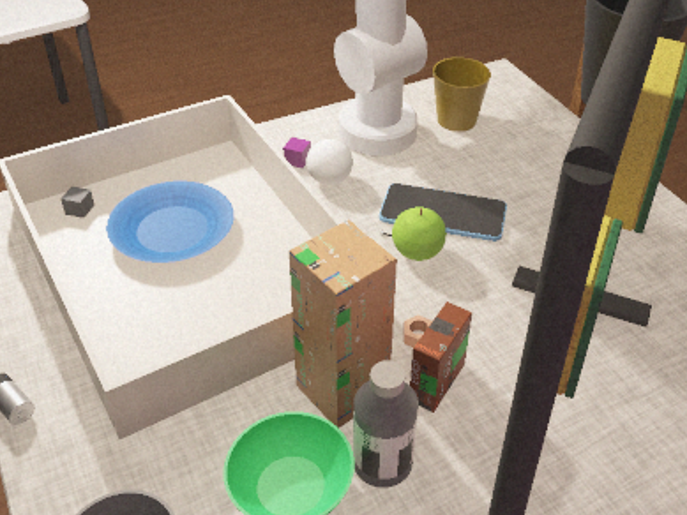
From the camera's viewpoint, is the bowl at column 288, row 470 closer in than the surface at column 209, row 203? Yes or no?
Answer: yes
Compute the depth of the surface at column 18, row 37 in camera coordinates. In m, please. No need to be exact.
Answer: 1.89
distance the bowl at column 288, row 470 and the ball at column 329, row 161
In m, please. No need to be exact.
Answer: 0.42
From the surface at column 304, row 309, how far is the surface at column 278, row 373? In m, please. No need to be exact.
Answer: 0.14
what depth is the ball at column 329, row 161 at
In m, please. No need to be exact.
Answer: 1.07
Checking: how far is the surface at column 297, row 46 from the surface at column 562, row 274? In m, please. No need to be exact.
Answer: 2.44
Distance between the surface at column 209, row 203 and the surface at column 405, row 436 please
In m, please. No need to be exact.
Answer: 0.45
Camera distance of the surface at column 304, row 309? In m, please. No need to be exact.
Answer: 0.77
